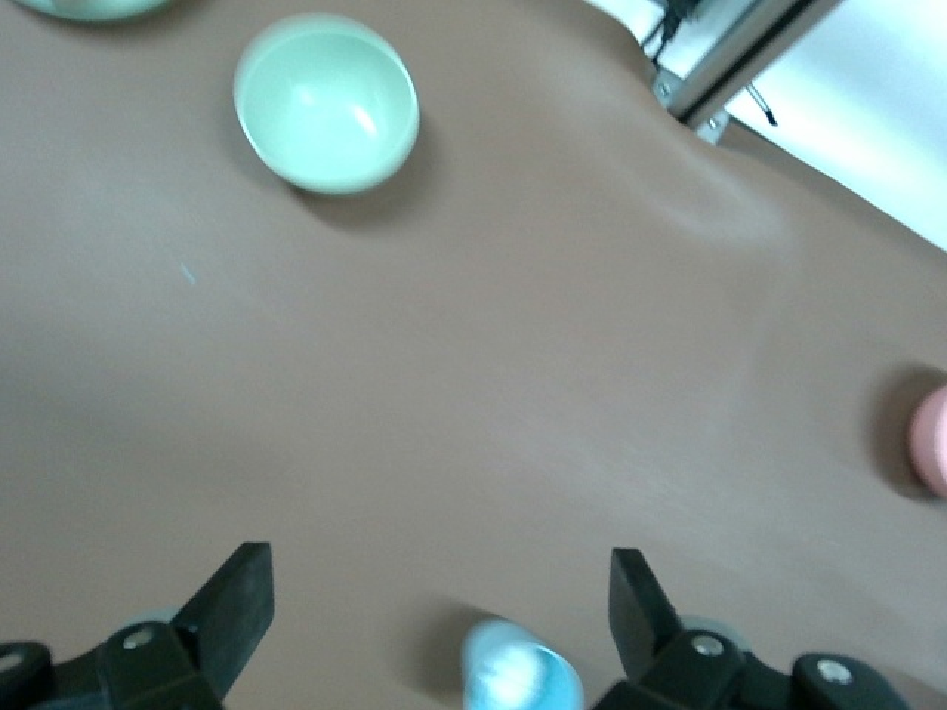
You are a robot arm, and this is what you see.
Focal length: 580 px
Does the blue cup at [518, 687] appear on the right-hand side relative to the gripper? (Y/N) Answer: Y
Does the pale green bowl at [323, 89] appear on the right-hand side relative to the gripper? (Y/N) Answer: N
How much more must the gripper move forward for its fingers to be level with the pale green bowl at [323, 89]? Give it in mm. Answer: about 328 mm
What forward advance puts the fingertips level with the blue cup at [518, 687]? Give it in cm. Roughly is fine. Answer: about 25 cm
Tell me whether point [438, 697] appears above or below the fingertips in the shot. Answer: below
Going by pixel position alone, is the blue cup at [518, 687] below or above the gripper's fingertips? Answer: below
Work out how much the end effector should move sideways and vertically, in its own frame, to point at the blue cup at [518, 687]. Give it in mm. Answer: right: 41 mm; down: 209 mm
